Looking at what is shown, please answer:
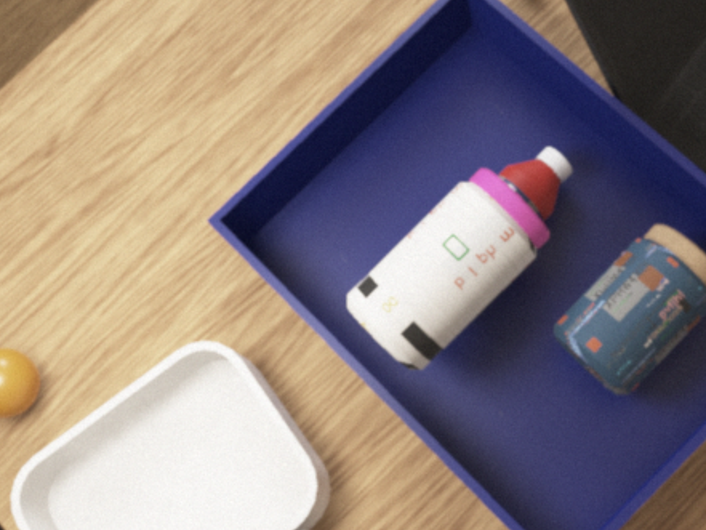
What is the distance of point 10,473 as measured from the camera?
875 millimetres

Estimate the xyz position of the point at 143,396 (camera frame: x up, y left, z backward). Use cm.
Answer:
(-11.0, 17.4, -83.9)

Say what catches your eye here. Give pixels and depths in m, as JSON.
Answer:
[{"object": "jar", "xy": [639, 309], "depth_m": 0.723}]

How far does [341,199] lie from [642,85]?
0.900 ft

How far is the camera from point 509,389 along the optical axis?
0.811 metres

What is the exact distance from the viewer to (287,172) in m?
0.847

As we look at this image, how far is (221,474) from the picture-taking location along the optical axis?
0.837 m

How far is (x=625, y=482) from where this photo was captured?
77.4 centimetres

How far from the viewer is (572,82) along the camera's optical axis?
2.666 feet

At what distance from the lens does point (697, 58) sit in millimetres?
848

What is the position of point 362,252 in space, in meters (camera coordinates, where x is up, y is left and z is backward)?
(0.011, -0.009, -0.867)

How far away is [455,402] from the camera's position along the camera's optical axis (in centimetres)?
81.7

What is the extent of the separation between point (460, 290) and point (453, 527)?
0.683 feet
